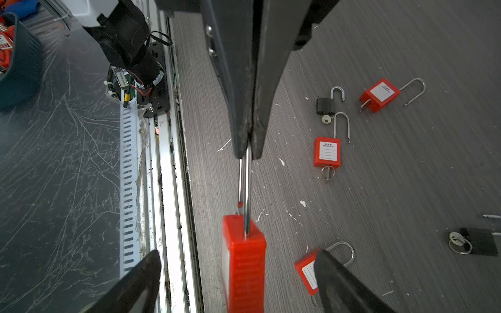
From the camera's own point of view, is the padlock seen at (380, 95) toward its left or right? right
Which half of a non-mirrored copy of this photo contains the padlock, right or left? right
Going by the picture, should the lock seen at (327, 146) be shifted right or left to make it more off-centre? right
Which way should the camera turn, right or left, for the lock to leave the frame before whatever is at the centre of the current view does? left
